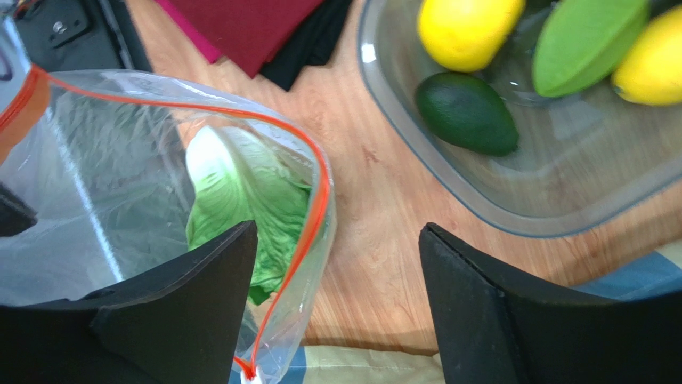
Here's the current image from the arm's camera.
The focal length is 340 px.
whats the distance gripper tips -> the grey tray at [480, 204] 6.4 in
